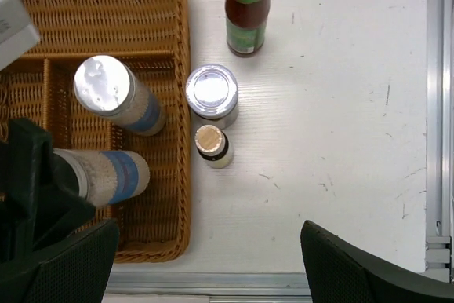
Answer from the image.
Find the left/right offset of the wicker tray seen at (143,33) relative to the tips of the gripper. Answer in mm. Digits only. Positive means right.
-109
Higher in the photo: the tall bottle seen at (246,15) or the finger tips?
The tall bottle seen at (246,15).
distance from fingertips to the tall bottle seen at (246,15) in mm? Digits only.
285
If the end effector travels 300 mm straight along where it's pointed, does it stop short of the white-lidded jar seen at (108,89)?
No.
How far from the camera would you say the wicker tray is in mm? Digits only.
443
